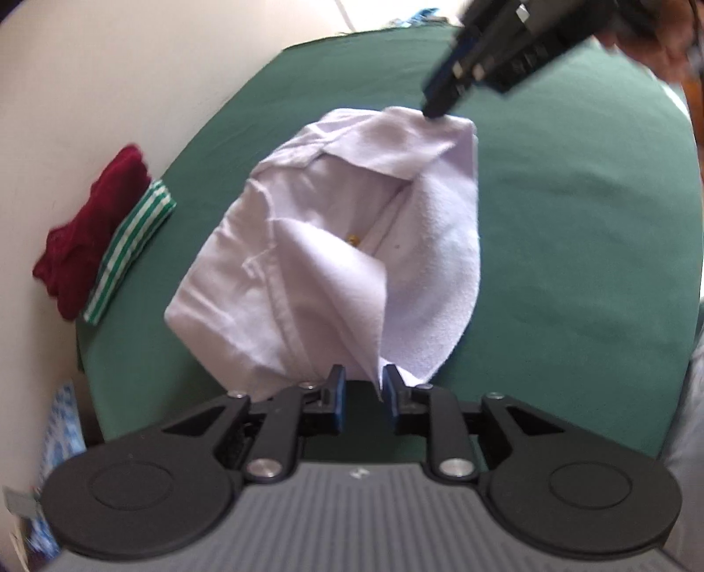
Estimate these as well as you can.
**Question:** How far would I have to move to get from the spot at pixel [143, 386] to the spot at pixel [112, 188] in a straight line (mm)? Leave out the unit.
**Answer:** 298

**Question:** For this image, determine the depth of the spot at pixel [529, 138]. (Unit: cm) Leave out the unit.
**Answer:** 25.0

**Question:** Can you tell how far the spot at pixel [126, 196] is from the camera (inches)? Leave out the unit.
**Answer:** 15.3

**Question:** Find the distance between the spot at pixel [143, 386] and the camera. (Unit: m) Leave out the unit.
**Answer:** 0.300

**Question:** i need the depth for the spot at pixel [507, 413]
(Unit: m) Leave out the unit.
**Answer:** 0.084

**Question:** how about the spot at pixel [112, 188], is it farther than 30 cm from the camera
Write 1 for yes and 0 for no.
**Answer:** 1

